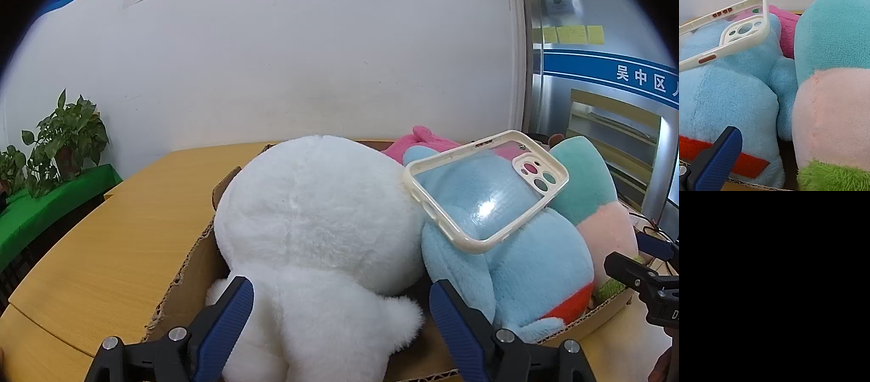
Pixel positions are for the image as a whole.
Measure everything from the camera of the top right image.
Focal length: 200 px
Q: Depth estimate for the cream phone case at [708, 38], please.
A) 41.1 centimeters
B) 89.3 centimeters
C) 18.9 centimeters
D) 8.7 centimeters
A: C
